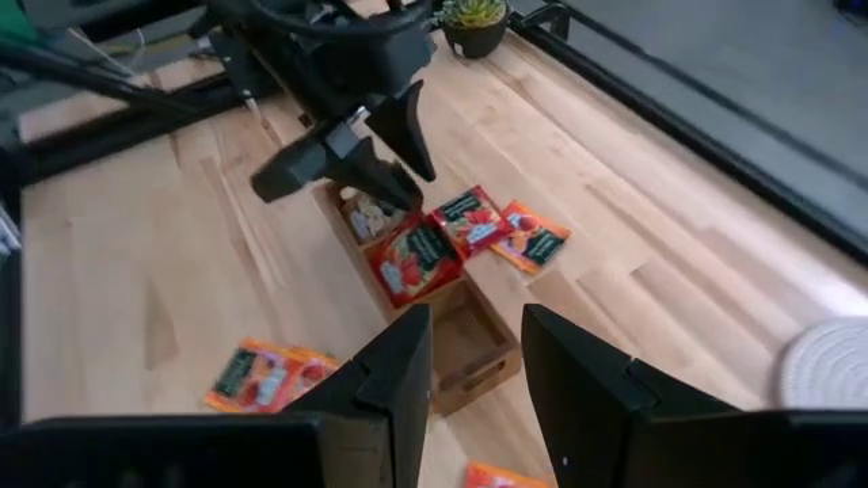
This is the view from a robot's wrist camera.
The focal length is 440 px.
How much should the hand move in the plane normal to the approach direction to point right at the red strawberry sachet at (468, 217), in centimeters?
2 centimeters right / 8 centimeters down.
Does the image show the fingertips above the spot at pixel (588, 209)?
No.
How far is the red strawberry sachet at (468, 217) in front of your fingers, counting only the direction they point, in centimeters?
Approx. 36 centimeters.
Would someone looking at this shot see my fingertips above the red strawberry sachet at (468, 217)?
No.
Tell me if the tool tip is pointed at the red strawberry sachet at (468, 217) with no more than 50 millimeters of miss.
No.
